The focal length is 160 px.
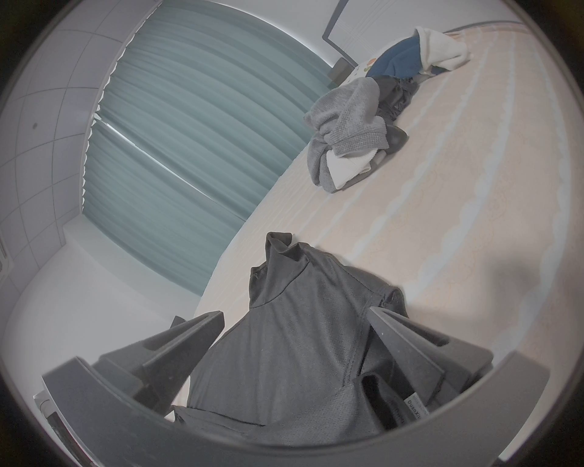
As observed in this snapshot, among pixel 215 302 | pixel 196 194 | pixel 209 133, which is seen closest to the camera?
pixel 215 302

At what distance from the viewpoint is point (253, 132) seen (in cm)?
121.2

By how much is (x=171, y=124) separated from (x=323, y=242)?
5.737 ft

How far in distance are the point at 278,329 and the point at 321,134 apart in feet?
1.150

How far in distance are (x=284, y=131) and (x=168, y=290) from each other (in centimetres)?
253.4

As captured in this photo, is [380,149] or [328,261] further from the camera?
[380,149]

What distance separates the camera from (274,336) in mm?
191

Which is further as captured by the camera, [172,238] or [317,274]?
[172,238]

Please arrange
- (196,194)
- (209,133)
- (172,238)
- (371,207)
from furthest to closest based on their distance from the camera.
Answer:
(172,238), (196,194), (209,133), (371,207)

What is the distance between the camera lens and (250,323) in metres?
0.256

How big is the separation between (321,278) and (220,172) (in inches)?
59.36

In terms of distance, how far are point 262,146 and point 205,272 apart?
1.753 m

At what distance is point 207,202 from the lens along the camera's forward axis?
4.881ft

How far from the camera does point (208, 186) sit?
1.408m

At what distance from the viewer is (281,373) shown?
5.50 inches

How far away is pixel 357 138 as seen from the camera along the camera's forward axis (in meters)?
0.190

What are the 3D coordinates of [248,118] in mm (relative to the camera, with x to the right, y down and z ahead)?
(-377, -1000, 1144)

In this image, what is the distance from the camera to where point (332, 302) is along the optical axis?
0.488 feet

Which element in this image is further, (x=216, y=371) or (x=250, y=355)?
(x=216, y=371)

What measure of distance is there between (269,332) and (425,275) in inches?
8.09

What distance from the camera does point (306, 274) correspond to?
0.213 meters

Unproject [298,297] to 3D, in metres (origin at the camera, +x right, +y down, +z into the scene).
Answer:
(0.008, 0.085, 0.201)

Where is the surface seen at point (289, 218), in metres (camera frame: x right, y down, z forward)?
(-0.007, -0.043, 0.420)
